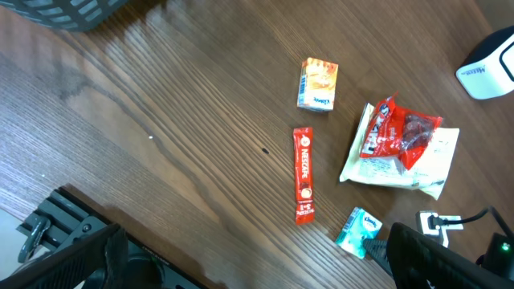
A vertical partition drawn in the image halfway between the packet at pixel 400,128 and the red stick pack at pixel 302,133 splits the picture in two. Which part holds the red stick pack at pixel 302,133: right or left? left
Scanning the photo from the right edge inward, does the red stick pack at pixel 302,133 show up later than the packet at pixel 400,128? yes
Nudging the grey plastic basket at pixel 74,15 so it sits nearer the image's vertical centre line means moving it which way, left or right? right
